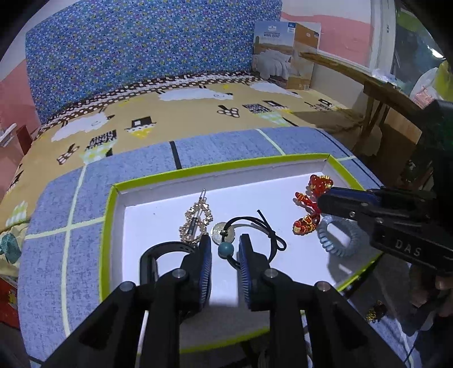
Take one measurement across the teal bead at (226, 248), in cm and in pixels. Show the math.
Actual span ≈ 1.5 cm
Edge pixels: (226, 241), (226, 259)
Apparent span = 259 - 241 = 18 px
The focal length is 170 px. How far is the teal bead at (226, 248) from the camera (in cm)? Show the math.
Distance = focal length * actual span / apparent span = 170 * 1.5 / 18 = 14.2 cm
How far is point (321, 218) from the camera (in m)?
0.170
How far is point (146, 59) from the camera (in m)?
0.788
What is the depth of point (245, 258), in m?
0.094
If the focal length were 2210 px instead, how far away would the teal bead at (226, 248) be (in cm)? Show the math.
Distance = focal length * actual span / apparent span = 2210 * 1.5 / 18 = 184.2 cm
